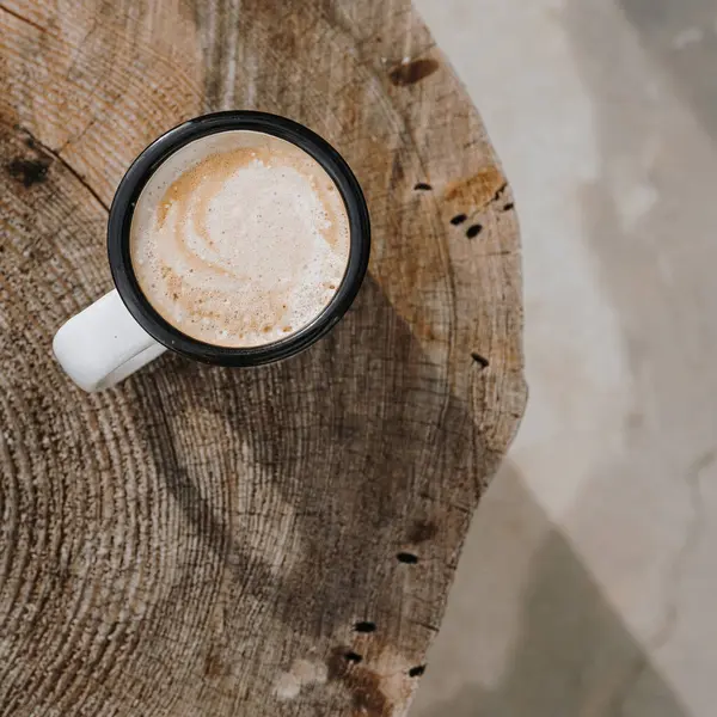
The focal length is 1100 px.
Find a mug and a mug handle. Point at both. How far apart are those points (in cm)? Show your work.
Mug: pixel (136, 319), depth ≈ 35.9 cm
Mug handle: pixel (103, 344), depth ≈ 36.1 cm
Gap in the image plane ≈ 1.4 cm
Depth gap = 36.1 − 35.9 = 0.2 cm
Total distance = √(gap in the image plane² + depth gap²) = √(1.4² + 0.2²) = 1.4 cm
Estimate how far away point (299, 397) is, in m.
0.41
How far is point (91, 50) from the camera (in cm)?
39.5
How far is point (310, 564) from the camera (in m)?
0.41
